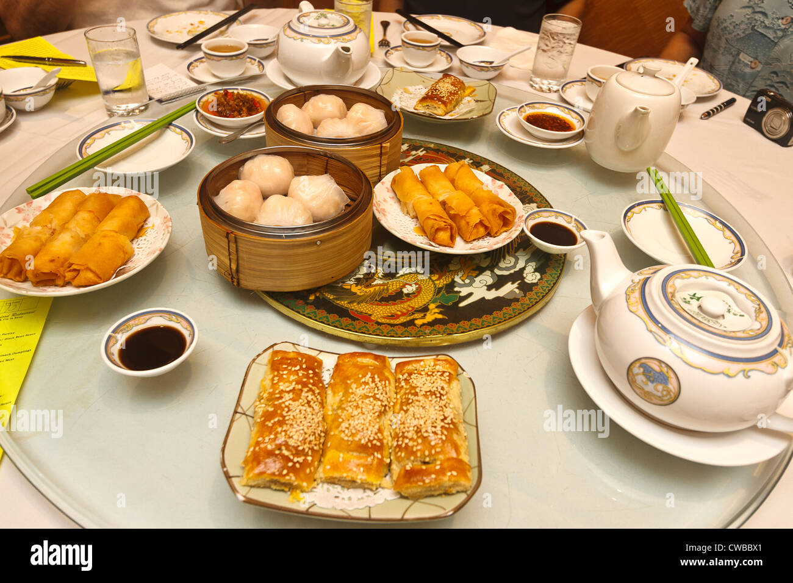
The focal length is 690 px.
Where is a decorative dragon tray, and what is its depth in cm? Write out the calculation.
Position in the image: (432, 280)
Edge pixels: (280, 311), (563, 256)
Span in the image = √((563 - 280)² + (311 - 256)²) = 288 px
True span ≈ 27.5 cm
Distance from the camera = focal length · true span / span in the image = 690 · 27.5 / 288 = 65.9 cm
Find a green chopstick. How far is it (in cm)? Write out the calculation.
Position in the image: (105, 152)
Edge pixels: (28, 194), (195, 105)
Span in the image = √((195 - 28)² + (194 - 105)²) = 189 px
True span ≈ 19.7 cm
Distance from the camera = focal length · true span / span in the image = 690 · 19.7 / 189 = 71.9 cm
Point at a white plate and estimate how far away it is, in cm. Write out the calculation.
Position in the image: (412, 224)
Edge pixels: (375, 210), (523, 224)
Span in the image = √((523 - 375)² + (224 - 210)²) = 149 px
True span ≈ 15.3 cm
Distance from the camera = focal length · true span / span in the image = 690 · 15.3 / 149 = 70.9 cm
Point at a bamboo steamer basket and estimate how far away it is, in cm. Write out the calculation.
Position in the image: (288, 244)
Edge pixels: (205, 239), (371, 218)
Span in the image = √((371 - 205)² + (239 - 218)²) = 167 px
True span ≈ 15.1 cm
Distance from the camera = focal length · true span / span in the image = 690 · 15.1 / 167 = 62.4 cm
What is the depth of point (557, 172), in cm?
86.4
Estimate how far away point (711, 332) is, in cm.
49.5
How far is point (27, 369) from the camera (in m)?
0.564
